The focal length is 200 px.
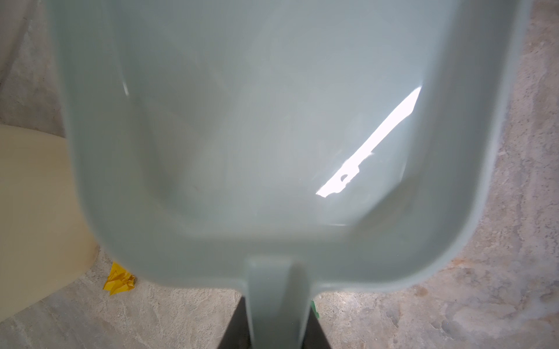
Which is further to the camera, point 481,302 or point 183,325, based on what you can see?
point 183,325

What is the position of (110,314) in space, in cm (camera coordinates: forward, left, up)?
(27.5, 22.7, -17.1)

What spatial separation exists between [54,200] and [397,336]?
394 millimetres

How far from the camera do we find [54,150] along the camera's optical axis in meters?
0.20

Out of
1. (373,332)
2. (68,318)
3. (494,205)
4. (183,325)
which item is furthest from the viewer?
(68,318)

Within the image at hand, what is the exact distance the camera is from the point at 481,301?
192 mm

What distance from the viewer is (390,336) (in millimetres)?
210

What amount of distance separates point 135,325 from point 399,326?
0.33m

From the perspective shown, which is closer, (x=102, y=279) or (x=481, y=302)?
(x=481, y=302)

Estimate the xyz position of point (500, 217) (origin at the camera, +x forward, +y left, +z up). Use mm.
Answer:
(184, -217, -28)

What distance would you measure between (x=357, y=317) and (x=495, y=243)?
0.15 metres

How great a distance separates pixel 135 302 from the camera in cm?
26.5

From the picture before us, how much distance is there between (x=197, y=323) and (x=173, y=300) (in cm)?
4.1

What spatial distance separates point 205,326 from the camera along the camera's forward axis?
0.815 feet

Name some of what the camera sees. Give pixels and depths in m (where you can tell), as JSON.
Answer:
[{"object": "cream bin", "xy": [36, 211]}, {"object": "pale blue dustpan", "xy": [272, 136]}, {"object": "yellow scrap", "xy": [118, 282], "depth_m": 0.250}]

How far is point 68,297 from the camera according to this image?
0.937 ft

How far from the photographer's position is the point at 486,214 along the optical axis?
0.19 metres

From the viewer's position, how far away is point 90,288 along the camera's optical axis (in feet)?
0.91
